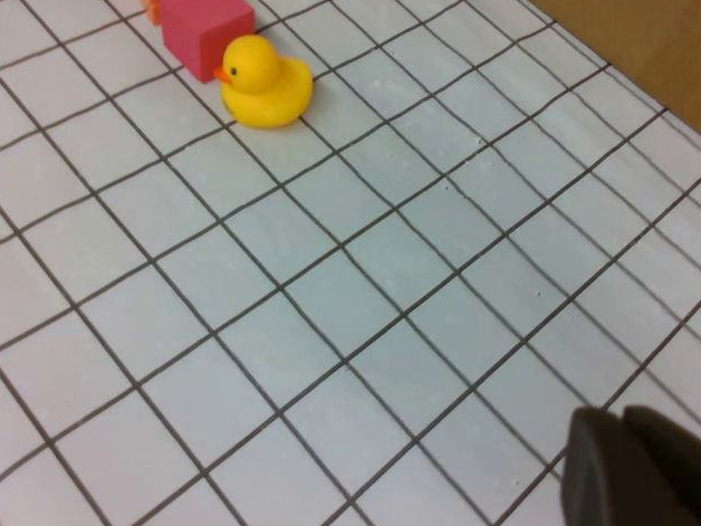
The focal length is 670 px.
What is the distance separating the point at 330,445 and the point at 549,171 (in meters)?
0.211

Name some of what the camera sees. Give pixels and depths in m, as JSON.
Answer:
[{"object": "rubber duck", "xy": [263, 83], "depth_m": 0.359}]

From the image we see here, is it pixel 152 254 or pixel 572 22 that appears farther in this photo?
pixel 572 22

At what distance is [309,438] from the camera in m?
0.297

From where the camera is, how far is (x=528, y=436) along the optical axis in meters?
0.315

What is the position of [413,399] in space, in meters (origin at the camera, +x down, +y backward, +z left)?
(0.064, -0.315, -0.029)

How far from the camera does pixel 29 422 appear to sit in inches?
11.02

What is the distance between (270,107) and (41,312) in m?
0.155

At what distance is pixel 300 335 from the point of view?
321 mm

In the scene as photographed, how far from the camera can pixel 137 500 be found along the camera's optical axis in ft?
0.892

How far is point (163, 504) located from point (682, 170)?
352mm

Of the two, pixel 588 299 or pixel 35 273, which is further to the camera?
pixel 588 299

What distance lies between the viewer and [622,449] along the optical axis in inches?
3.83

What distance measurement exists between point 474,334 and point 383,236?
7.0cm

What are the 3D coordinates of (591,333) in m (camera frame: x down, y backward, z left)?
(0.036, -0.350, -0.124)

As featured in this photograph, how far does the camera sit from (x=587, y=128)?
1.395 ft

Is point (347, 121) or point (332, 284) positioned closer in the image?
point (332, 284)

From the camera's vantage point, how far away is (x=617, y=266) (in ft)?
1.231
